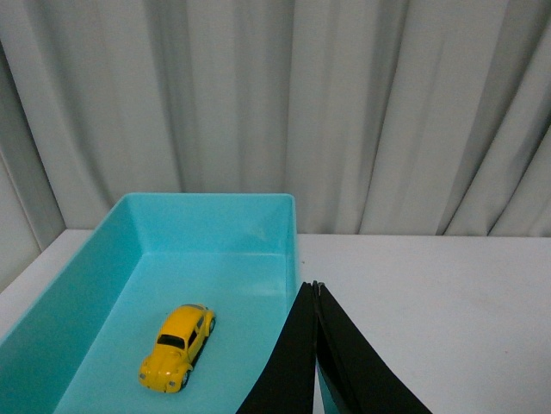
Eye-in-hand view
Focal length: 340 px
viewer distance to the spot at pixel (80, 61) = 43.7 cm
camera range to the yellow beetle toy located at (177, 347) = 33.6 cm
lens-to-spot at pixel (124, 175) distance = 52.5 cm
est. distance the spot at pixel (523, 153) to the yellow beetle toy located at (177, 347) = 52.3 cm
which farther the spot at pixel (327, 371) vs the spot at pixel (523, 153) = the spot at pixel (523, 153)
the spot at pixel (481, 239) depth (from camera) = 57.8 cm
